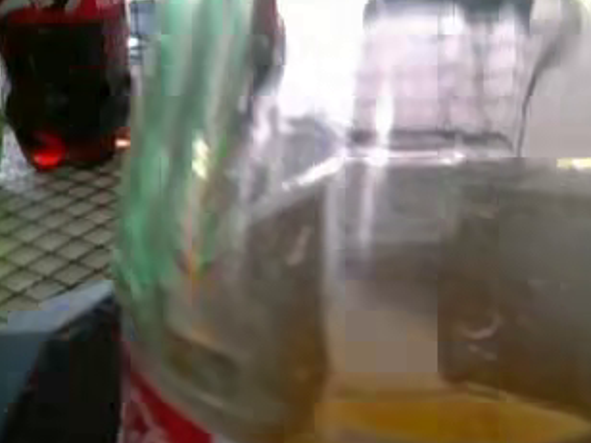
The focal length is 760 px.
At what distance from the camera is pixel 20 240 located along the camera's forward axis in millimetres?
298

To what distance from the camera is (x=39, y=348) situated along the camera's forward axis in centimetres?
7.0

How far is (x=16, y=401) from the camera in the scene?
6.5 cm

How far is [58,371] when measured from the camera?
2.78 inches

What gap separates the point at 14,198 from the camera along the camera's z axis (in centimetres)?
33.0

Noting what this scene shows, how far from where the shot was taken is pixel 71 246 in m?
0.294

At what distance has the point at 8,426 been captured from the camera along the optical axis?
0.063 metres
